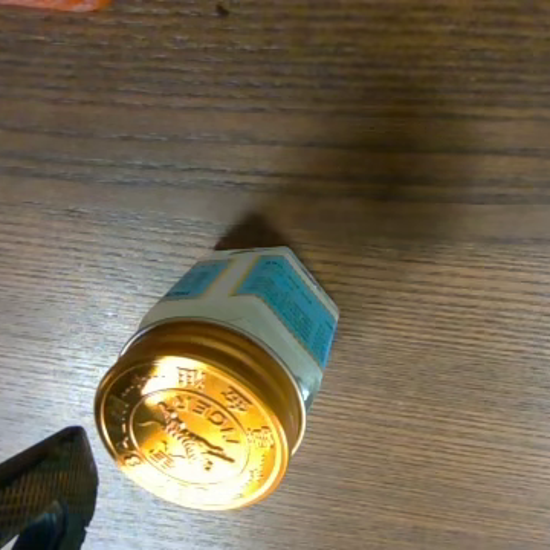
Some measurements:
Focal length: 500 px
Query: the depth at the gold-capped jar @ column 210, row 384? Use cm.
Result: ~8.8cm.
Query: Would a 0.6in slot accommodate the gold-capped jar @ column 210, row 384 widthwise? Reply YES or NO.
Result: NO.
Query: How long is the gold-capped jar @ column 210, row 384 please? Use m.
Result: ~0.061m.
